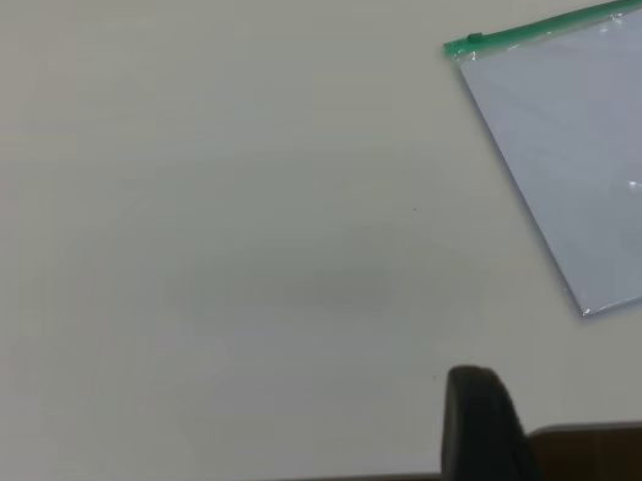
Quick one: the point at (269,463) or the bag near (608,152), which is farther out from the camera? The bag near (608,152).
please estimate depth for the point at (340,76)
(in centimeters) Roughly 57.6 cm.
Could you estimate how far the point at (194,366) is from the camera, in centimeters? Roughly 48.5 cm.
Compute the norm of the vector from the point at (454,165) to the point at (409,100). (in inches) Roughly 2.5 in.
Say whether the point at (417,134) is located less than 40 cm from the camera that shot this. No.
